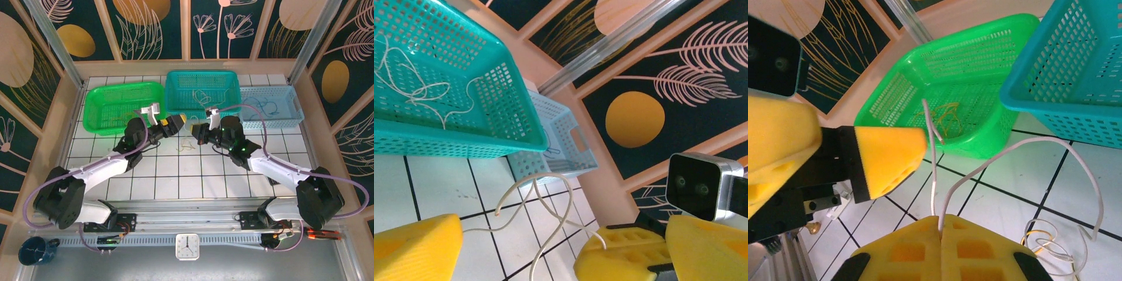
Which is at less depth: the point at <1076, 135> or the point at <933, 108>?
point at <1076, 135>

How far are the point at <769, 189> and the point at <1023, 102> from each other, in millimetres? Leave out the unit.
234

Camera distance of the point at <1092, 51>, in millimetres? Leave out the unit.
345

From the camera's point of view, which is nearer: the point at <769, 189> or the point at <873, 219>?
point at <769, 189>

